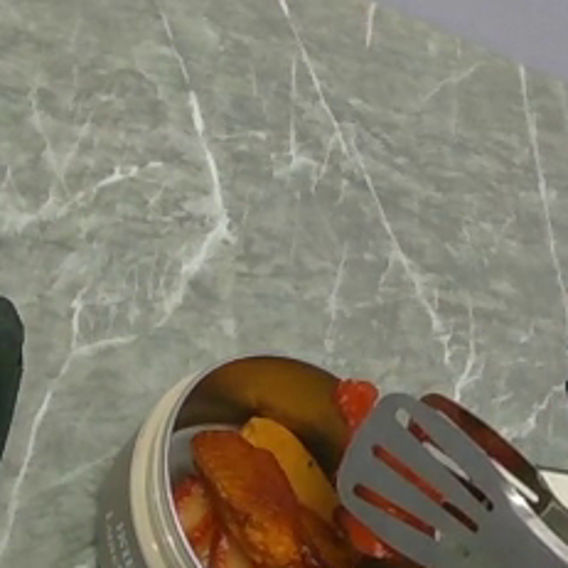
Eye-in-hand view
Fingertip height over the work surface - 0.208 metres
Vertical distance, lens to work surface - 0.311 metres
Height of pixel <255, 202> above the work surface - 0.000 metres
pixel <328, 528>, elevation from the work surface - 0.022 metres
